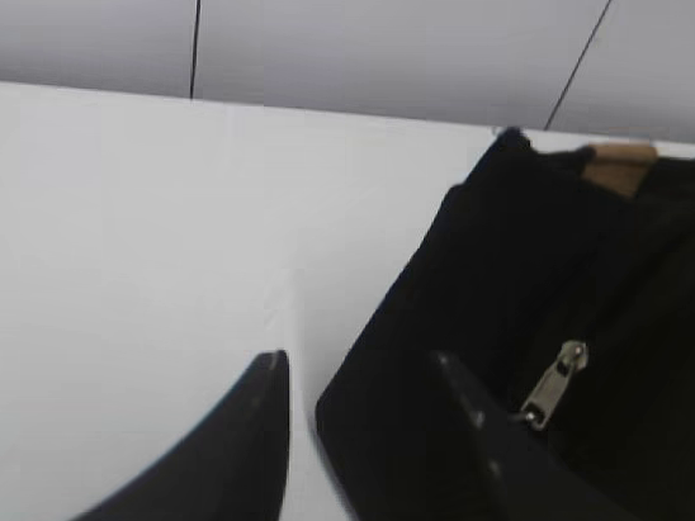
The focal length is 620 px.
**What distance is the surface at column 565, row 65 from the camera at?**
~64.9 centimeters

**What is the distance between the camera and the surface at column 225, row 110?**
~54.0 centimeters

**Estimate the camera's range to the surface at column 187, row 186.**
~45.0 centimeters

